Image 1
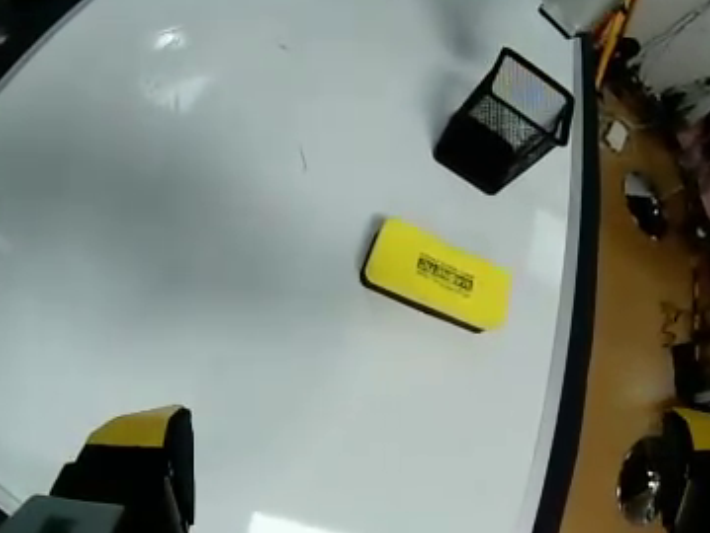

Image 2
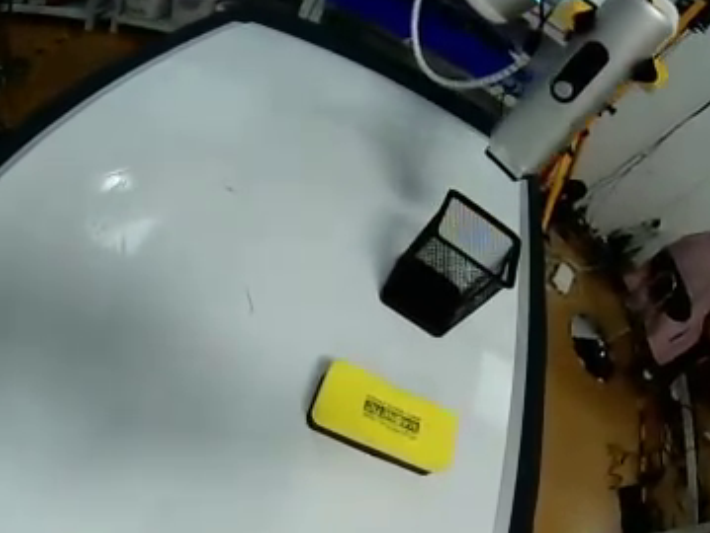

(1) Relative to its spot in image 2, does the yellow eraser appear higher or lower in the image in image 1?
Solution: higher
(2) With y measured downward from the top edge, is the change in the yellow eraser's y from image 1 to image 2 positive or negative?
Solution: positive
